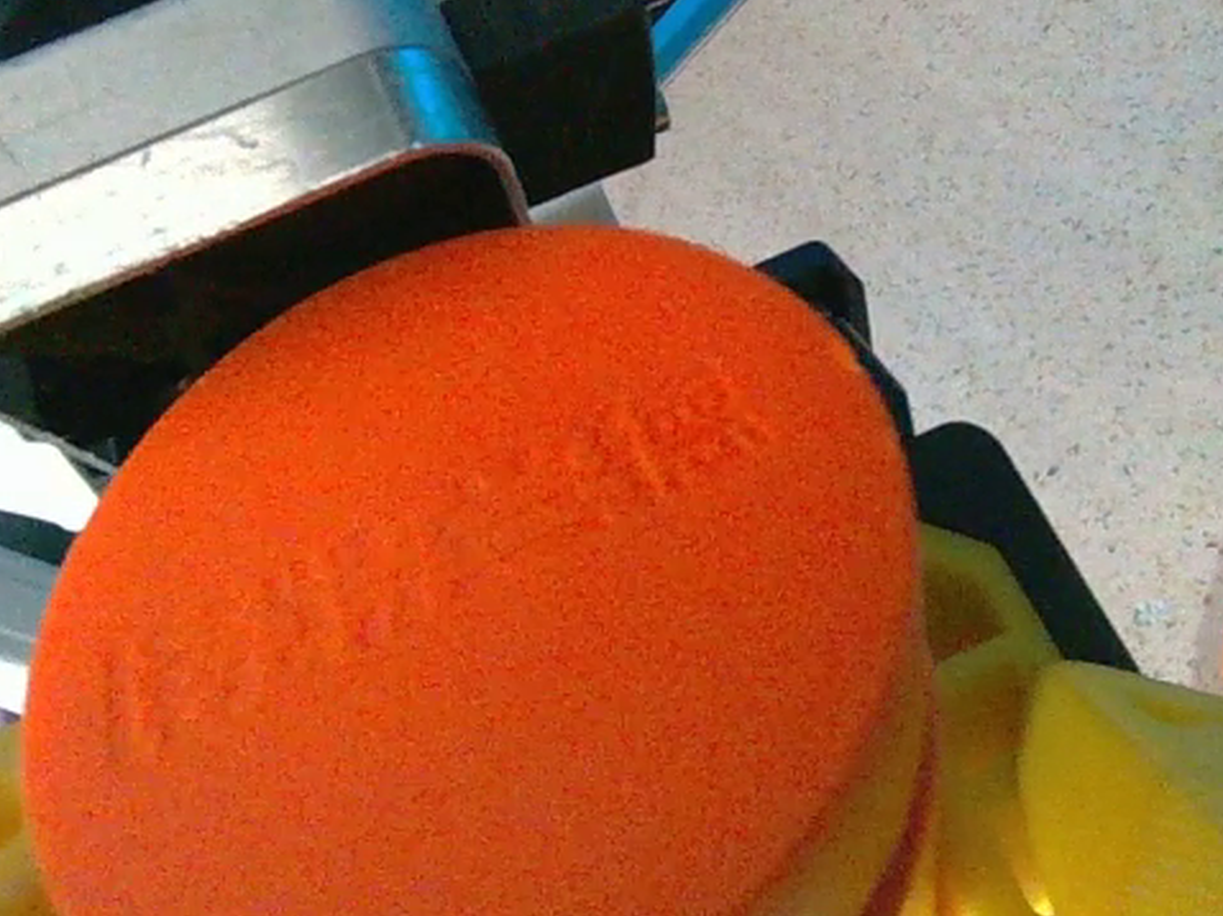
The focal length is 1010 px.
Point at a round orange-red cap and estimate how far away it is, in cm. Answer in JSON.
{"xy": [484, 620], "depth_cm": 6.6}
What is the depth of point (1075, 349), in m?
0.405
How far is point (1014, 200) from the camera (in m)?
0.458
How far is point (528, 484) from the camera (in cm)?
7.2
